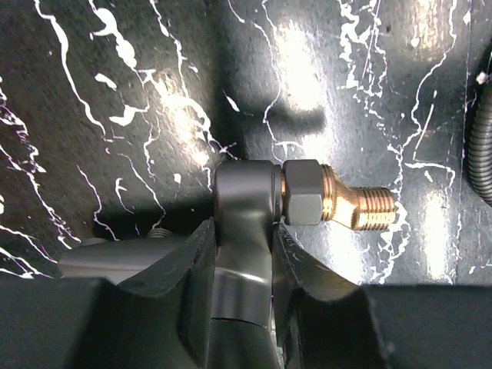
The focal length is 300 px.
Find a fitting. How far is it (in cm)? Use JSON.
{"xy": [315, 196], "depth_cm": 11.9}
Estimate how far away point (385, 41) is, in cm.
15.7
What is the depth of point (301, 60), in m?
0.160
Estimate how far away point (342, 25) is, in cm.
15.2
